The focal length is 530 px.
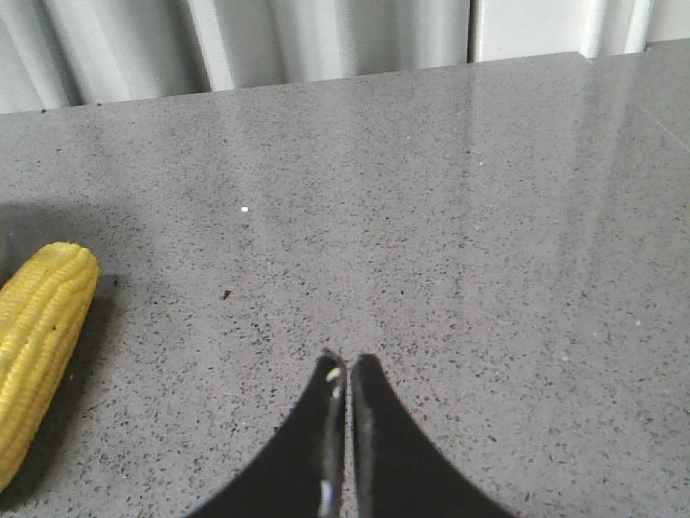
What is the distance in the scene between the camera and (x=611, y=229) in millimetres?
346

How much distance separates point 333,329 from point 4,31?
51.7cm

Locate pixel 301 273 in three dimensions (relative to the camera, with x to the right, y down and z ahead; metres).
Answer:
(-0.031, 0.017, 0.337)

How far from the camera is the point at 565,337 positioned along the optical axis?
0.279 m

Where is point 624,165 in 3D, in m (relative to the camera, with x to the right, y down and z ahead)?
(0.209, -0.062, 0.404)

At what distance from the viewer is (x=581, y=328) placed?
283 mm

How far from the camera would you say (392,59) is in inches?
23.87

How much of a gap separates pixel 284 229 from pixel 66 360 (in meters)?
0.159

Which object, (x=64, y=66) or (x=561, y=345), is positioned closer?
(x=561, y=345)

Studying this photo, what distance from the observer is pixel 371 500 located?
0.065m

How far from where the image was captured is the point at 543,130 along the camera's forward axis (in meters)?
0.460

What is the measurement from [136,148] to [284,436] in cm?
47.6

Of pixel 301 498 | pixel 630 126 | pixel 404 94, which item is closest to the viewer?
pixel 301 498

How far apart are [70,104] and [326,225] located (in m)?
0.408

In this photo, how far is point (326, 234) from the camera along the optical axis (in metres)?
0.368

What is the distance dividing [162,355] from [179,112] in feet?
1.115

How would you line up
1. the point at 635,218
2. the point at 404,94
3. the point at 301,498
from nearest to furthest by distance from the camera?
the point at 301,498 < the point at 635,218 < the point at 404,94

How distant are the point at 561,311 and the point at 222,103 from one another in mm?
420

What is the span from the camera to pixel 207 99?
0.581 meters

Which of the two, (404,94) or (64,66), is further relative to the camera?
(64,66)

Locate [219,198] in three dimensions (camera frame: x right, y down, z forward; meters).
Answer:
(-0.103, -0.039, 0.419)

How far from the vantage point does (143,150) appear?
1.629ft

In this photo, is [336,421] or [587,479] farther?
[587,479]
